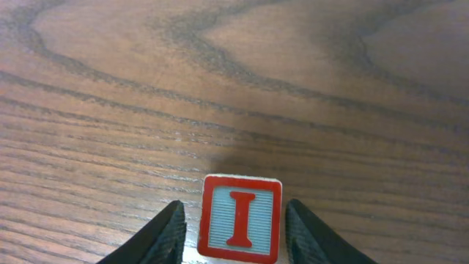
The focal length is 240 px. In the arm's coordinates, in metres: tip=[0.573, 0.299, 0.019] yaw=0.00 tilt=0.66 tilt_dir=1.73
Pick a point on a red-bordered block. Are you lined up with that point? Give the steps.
Red-bordered block: pixel (242, 198)
Going straight down, the gripper lands at: (231, 218)
Offset right in the image ≈ 0.005 m
Offset up in the image ≈ 0.008 m
Image right, in the arm's axes = (cos(yaw), sin(yaw)) = (cos(0.00), sin(0.00)) = (1.000, 0.000)
Image up, in the arm's axes = (-sin(yaw), cos(yaw)) = (0.000, 1.000)
Move = offset right × image right + offset up × image up = 0.005 × (1.000, 0.000) + 0.008 × (0.000, 1.000) = (0.005, 0.008) m
New position = tip + move = (0.573, 0.299) + (0.005, 0.008) = (0.578, 0.307) m
Length of the move = √(0.005² + 0.008²) = 0.009 m
Lined up (within 0.02 m)? 0.009 < 0.02, so yes
